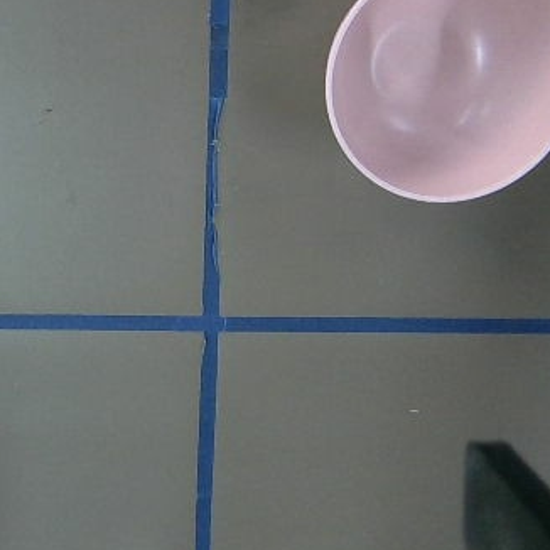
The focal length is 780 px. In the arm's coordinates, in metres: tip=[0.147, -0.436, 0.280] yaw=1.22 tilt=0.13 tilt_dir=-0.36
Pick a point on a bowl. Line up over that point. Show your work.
Bowl: at (454, 75)
Spot straight below the gripper: (188, 166)
Gap right in the image ≈ 0.141 m
Gap up in the image ≈ 0.048 m
Image right, in the arm's axes = (cos(yaw), sin(yaw)) = (cos(1.22), sin(1.22)) = (0.344, 0.939)
Image up, in the arm's axes = (-sin(yaw), cos(yaw)) = (-0.939, 0.344)
Move = gap right × image right + gap up × image up = 0.141 × (0.344, 0.939) + 0.048 × (-0.939, 0.344) = (0.003, 0.149) m
Goal = tip + move = (0.147, -0.436) + (0.003, 0.149) = (0.150, -0.287) m
Length of the move = √(0.003² + 0.149²) = 0.149 m
Lined up to begin with (within 0.02 m)? 0.149 ≥ 0.02, so no
